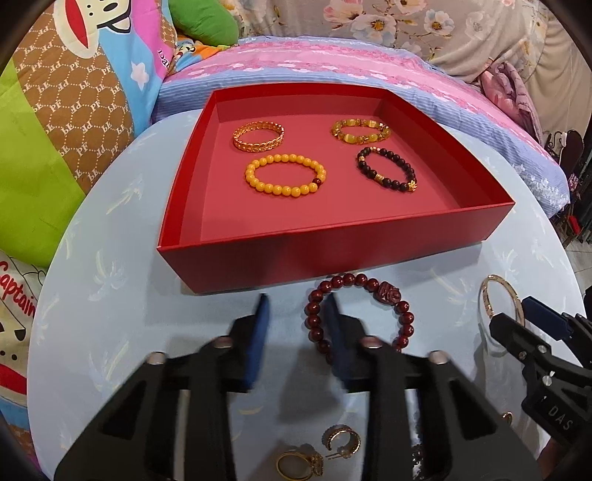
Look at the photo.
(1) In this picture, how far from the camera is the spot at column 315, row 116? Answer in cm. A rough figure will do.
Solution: about 27 cm
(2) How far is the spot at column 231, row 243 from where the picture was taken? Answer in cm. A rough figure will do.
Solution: about 9 cm
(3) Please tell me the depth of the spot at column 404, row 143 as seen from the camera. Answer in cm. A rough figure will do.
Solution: about 24 cm
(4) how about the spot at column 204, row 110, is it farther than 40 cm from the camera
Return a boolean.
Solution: false
